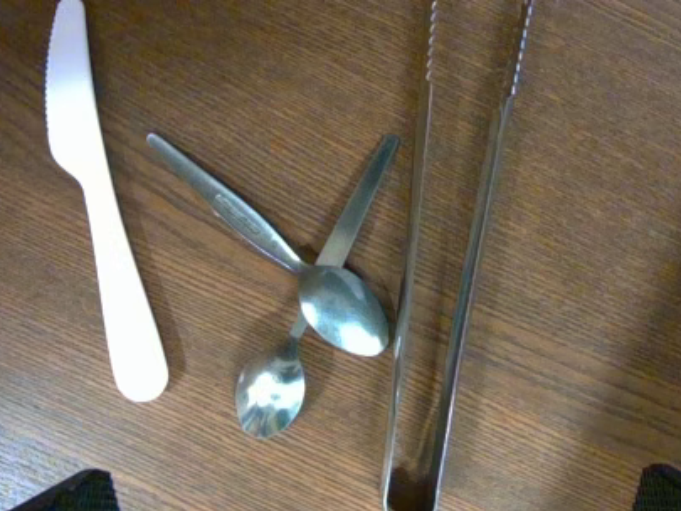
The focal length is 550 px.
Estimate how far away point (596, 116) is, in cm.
23.8
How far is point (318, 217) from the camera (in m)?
0.233
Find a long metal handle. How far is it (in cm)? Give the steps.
Pixel: (231, 207)
Edges: (152, 133), (300, 271)
Size in the image = sqrt((300 - 152)^2 + (271 - 133)^2) = 202 px
Actual size ≈ 8.6 cm
Distance from the camera = focal length * actual size / size in the image = 550 * 8.6 / 202 = 23.4 cm
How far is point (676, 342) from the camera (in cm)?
23.7
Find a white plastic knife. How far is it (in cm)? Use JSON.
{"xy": [137, 355], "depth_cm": 22.4}
